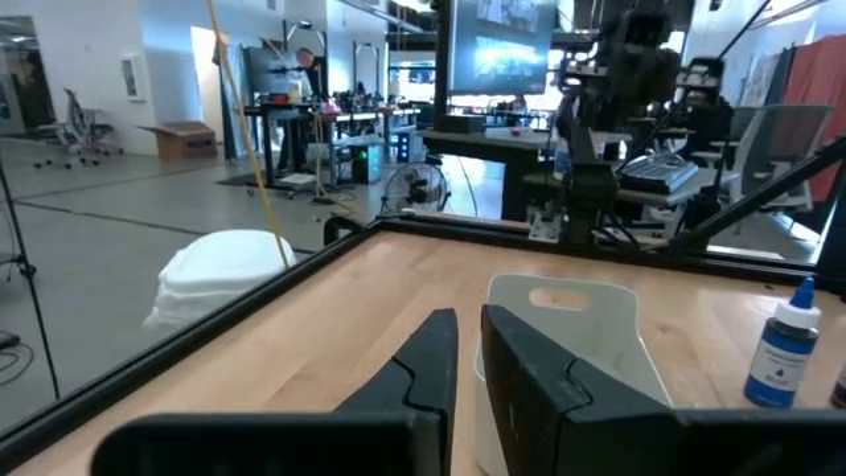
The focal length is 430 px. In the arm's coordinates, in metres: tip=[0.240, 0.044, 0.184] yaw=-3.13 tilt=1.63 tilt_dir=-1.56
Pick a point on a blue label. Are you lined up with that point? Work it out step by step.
Blue label: pixel (787, 343)
Where the gripper would land, going straight down: below the image
Offset right in the image ≈ 0.299 m
Offset up in the image ≈ 0.216 m
Image right, in the arm's axes = (cos(yaw), sin(yaw)) = (cos(-3.13), sin(-3.13)) = (-1.000, -0.012)
Image up, in the arm's axes = (-sin(yaw), cos(yaw)) = (0.012, -1.000)
Move = offset right × image right + offset up × image up = 0.299 × (-1.000, -0.012) + 0.216 × (0.012, -1.000) = (-0.296, -0.220) m
Goal = tip + move = (0.240, 0.044) + (-0.296, -0.220) = (-0.056, -0.176) m
Length of the move = √((-0.296)² + (-0.220)²) = 0.369 m
Lined up (within 0.02 m)? 0.369 ≥ 0.02, so no
